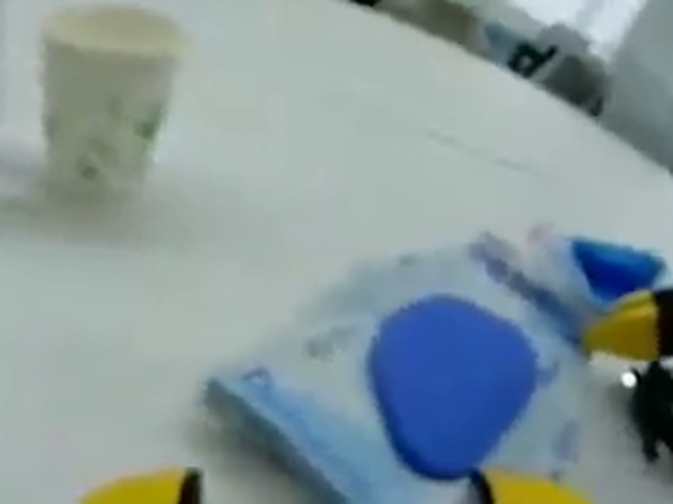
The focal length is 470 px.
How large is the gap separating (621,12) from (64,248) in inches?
147.89

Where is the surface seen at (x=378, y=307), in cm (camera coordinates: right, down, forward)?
(1.9, 2.5, 20.8)

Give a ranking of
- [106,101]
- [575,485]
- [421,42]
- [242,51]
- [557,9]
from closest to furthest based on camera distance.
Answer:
[106,101] < [575,485] < [242,51] < [421,42] < [557,9]

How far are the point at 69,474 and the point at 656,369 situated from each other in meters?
0.33

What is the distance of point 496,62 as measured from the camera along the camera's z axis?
259.0 cm

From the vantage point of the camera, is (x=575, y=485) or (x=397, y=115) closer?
(x=575, y=485)

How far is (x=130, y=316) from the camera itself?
165 mm

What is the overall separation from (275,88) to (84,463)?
32.9cm

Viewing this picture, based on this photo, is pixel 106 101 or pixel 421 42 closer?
pixel 106 101

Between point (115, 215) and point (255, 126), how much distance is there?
5.55 inches

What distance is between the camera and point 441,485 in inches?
6.01

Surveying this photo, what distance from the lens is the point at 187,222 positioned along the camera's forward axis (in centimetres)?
21.6

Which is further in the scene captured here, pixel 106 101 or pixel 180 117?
pixel 180 117

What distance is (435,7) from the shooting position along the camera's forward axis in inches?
109.72

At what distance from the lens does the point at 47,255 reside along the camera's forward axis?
16.8cm

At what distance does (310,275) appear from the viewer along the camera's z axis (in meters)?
0.22

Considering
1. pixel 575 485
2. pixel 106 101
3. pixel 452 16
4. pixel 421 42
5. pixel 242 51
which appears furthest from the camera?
pixel 452 16

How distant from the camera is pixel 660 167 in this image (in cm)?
129.5

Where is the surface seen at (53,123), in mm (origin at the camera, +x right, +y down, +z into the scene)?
(-121, -57, 168)

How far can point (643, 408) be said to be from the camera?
0.24 m

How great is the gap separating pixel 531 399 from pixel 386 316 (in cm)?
8.1

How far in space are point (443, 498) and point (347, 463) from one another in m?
0.04

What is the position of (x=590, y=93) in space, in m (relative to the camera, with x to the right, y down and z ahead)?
(1.292, -0.831, 2.031)
